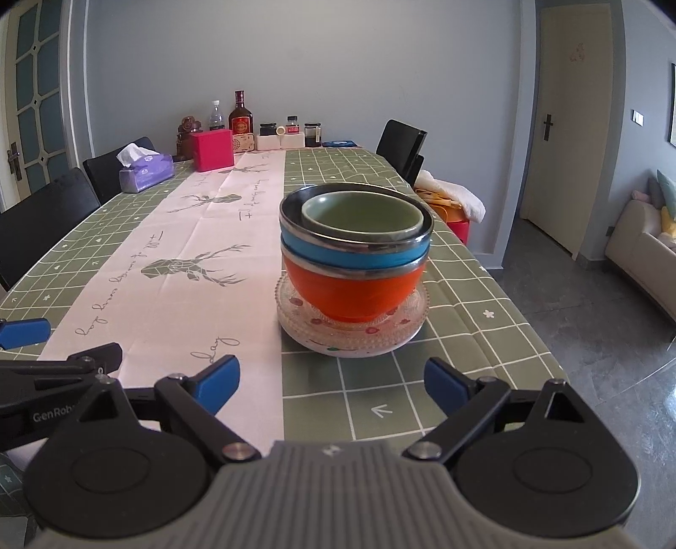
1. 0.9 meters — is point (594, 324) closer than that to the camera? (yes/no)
No
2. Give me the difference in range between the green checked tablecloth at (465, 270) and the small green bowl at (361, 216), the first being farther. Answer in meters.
Roughly 0.113 meters
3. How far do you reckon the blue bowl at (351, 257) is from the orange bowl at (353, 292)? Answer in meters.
Roughly 0.030 meters
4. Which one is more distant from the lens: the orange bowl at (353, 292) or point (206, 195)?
Point (206, 195)
